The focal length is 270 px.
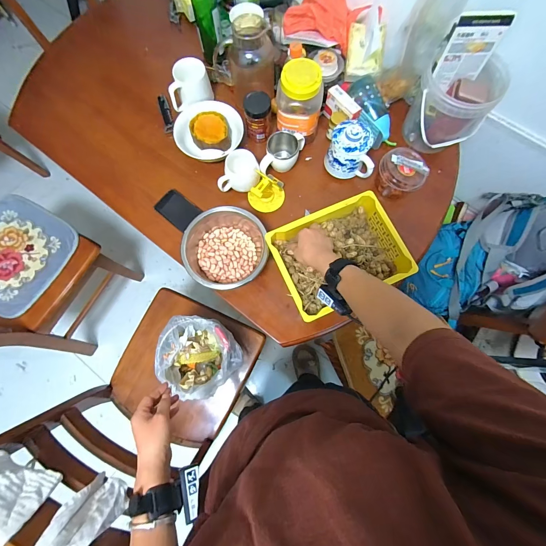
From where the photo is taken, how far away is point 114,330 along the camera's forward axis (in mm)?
1413

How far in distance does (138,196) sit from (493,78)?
905mm

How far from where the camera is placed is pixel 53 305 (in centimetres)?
98.7

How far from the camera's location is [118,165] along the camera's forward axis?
736 millimetres

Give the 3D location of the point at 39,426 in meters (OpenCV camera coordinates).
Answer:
(-0.570, 0.373, 0.659)

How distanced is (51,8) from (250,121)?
2.167 meters

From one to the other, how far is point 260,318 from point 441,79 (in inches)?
28.56

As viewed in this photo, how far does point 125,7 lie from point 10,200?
0.802 m

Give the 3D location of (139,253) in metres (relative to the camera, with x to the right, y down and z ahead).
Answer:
(-0.708, -0.103, 1.428)

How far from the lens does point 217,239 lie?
685 millimetres

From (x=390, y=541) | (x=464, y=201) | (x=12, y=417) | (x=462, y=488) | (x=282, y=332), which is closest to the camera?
(x=390, y=541)

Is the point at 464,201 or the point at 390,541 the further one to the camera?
the point at 464,201

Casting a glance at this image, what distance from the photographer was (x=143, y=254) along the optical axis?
1423 mm

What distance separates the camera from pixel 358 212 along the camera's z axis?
66.4 cm

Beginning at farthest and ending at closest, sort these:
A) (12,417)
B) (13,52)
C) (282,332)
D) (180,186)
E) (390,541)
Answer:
(13,52) → (12,417) → (180,186) → (282,332) → (390,541)

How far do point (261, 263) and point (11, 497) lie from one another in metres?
0.661

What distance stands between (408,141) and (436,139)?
0.230 ft

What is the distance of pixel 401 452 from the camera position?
8.90 inches

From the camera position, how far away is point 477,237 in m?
0.814

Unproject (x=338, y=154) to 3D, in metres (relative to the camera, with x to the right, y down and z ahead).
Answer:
(0.162, -0.291, 0.665)

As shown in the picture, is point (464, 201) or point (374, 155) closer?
point (374, 155)

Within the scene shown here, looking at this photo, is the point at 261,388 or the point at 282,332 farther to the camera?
the point at 261,388

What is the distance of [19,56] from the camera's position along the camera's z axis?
5.756 ft
